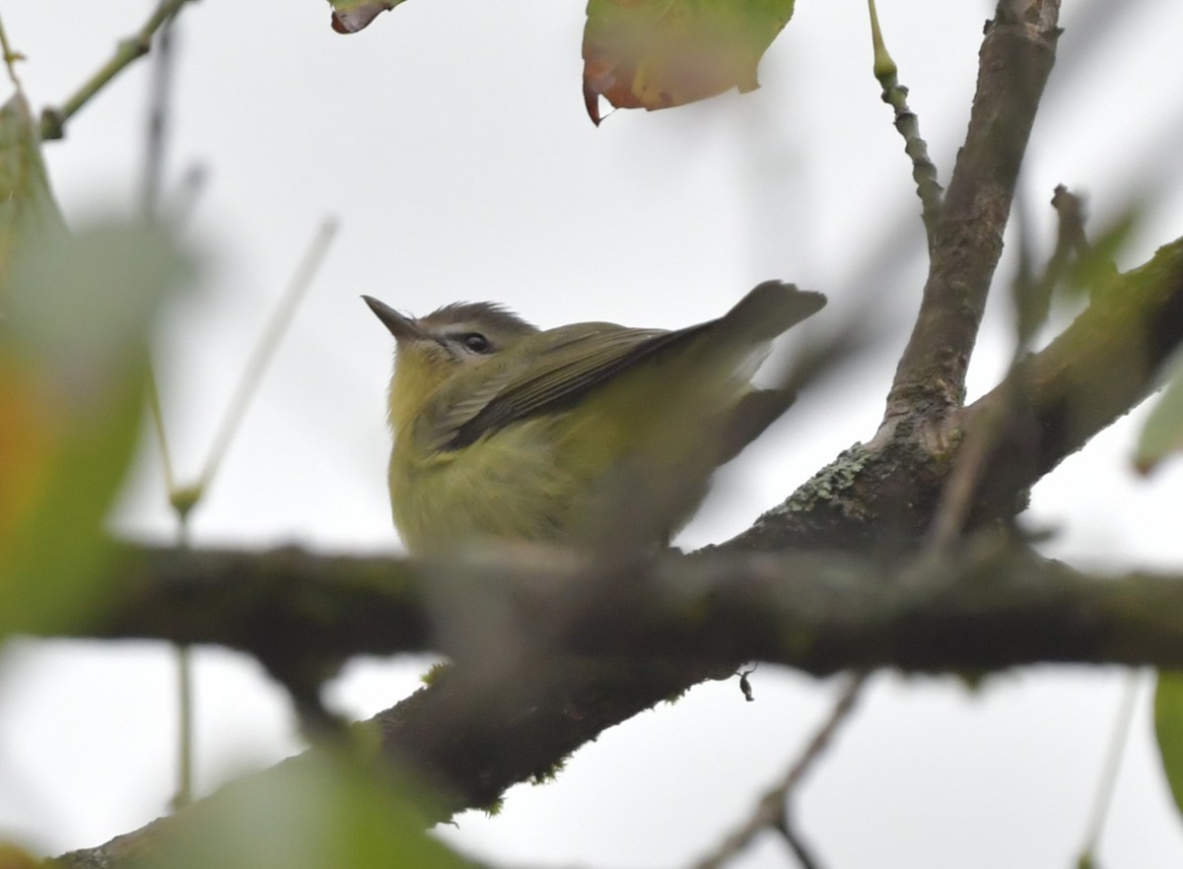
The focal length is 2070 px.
i need the depth for the point at (893, 469)
Close to 0.356 metres.
i need the depth for the small green bird at (572, 420)
Close to 0.419 metres.
i need the depth for the point at (92, 445)
Close to 0.195 metres.
i need the depth for the point at (449, 490)
Close to 0.438 metres.
i need the depth for the point at (503, 517)
Close to 0.423 metres.
How far do you reckon the small green bird at (572, 420) is from the point at (893, 469)?
Somewhere around 0.084 metres.
